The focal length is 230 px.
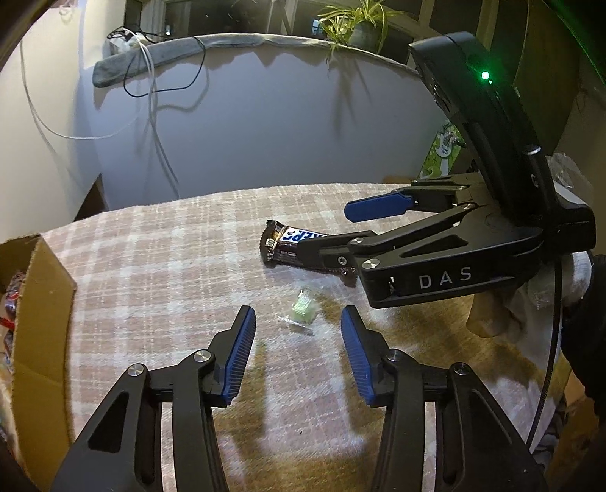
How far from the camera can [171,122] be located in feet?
1.494

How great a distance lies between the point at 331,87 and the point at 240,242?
1.815 feet

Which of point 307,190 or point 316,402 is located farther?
point 307,190

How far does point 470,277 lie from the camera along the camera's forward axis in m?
0.067

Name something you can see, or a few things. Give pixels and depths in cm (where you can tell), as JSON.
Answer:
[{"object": "cardboard box", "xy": [42, 322]}, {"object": "small clear-wrapped green candy", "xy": [303, 312]}, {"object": "plaid-covered bench", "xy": [171, 265], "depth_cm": 16.9}]

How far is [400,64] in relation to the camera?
0.475m

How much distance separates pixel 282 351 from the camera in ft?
0.467

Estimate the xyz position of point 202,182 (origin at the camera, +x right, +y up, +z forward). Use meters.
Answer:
(-0.280, 0.201, 0.616)

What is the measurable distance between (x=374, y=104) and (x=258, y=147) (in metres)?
0.374

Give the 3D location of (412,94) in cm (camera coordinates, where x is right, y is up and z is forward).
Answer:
(36.8, 50.6, 56.0)

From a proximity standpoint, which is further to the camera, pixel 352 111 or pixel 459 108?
pixel 352 111

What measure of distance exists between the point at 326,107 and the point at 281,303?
1.936 ft

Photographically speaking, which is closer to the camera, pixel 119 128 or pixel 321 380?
pixel 321 380

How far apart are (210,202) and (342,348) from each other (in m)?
0.186

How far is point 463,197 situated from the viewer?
0.099 m

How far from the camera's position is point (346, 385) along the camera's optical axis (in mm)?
131

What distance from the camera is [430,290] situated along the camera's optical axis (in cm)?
7.7

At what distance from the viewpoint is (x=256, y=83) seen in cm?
45.4
